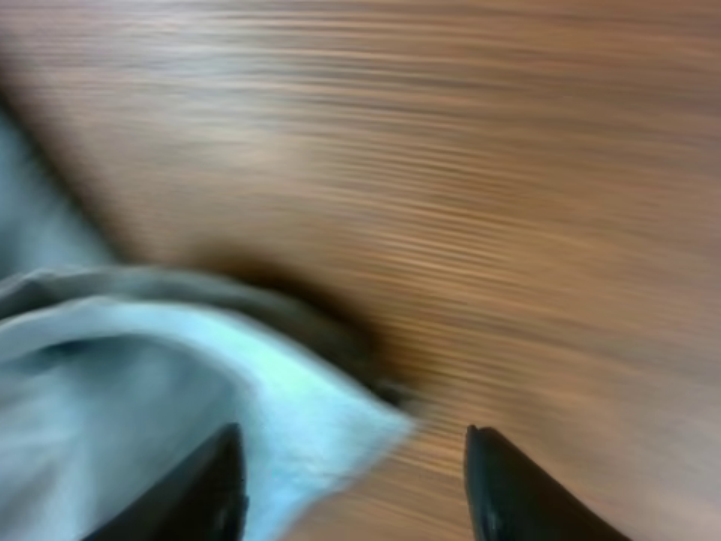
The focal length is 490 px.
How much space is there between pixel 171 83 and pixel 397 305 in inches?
3.51

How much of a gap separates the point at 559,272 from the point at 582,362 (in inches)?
1.02

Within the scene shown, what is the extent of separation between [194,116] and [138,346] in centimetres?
7.3

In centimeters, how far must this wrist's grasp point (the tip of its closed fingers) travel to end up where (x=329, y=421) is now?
3.3

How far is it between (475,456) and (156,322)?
0.093m

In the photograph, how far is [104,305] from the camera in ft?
0.461

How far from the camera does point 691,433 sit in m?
0.125

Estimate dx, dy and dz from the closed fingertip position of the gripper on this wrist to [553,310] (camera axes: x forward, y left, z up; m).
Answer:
(0.030, -0.049, 0.024)

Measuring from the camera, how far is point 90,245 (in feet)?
0.524

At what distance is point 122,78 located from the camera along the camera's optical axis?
0.463 ft

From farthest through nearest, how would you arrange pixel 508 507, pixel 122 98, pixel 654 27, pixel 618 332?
pixel 122 98
pixel 618 332
pixel 654 27
pixel 508 507

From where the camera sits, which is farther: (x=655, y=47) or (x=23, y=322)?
(x=23, y=322)

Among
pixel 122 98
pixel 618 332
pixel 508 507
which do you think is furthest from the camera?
pixel 122 98

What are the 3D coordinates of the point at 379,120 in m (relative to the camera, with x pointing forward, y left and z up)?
(0.123, -0.005, 0.038)

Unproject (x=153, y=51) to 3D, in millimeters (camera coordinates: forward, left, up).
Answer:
(135, 57, 61)

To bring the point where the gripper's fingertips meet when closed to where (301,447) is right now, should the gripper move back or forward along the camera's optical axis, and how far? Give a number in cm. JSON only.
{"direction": "forward", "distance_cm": 3.6}

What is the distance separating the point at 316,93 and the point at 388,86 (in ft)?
0.063

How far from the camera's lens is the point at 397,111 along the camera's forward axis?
4.75 inches

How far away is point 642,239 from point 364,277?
0.070 meters

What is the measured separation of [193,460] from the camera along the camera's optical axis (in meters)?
0.075

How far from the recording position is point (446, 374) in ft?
0.461

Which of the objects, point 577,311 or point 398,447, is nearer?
point 577,311

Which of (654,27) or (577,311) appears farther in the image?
(577,311)

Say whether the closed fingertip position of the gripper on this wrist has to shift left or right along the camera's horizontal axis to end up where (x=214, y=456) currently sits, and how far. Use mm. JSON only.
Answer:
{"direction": "left", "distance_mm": 24}

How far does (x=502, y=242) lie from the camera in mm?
124

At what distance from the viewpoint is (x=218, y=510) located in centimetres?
7.8

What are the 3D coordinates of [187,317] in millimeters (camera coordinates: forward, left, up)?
(131, 46, -13)
